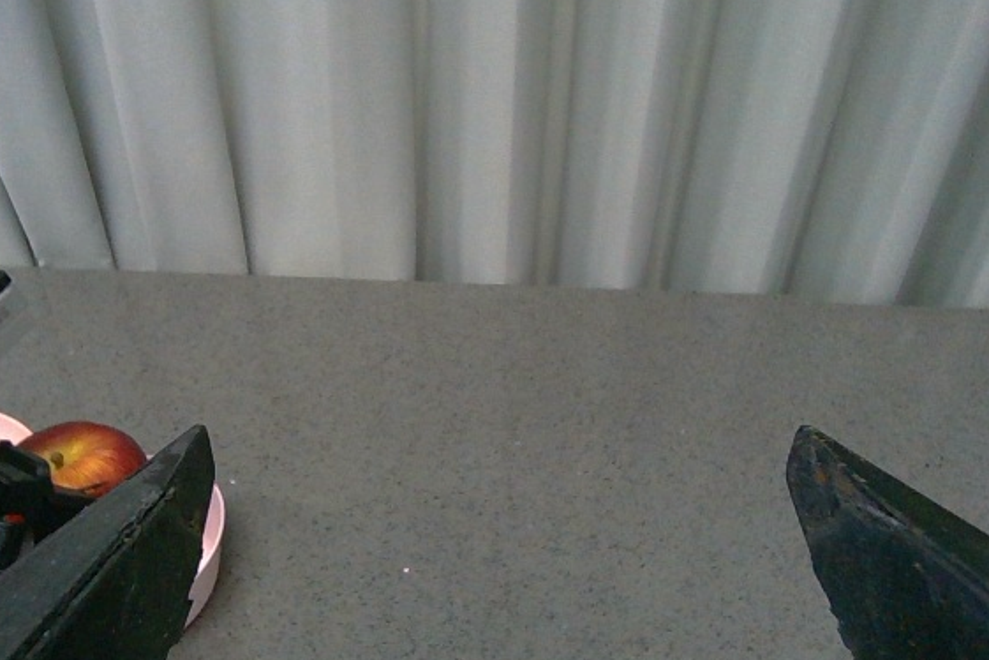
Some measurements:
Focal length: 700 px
- Report the depth value at the apple @ (89, 454).
a: 3 inches
b: 31 inches
c: 6 inches
d: 14 inches
- d
- From the gripper's perspective, how far above or below its aim is the apple @ (89, 454)?
a: 7 inches up
b: 7 inches down
- b
- How far to the left or right of where the gripper is pointing is the apple @ (89, 454)?
a: 7 inches right
b: 7 inches left
- b
